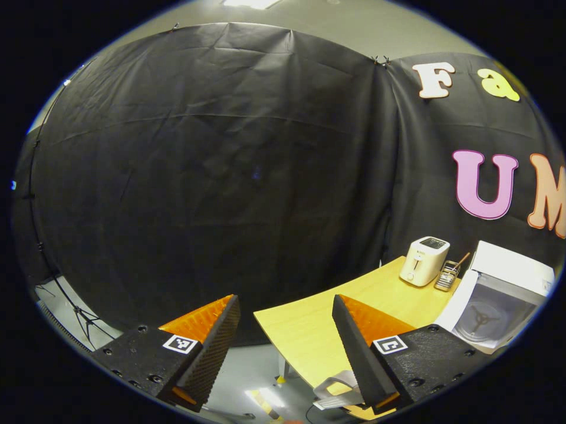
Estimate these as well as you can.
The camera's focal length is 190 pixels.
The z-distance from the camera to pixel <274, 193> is 0.595 metres.
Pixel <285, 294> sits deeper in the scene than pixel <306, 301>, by 0.219 metres.
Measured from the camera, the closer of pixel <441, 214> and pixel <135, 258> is pixel <135, 258>.
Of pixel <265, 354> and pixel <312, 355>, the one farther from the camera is pixel <265, 354>.
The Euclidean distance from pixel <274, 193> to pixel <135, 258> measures 0.530 metres.
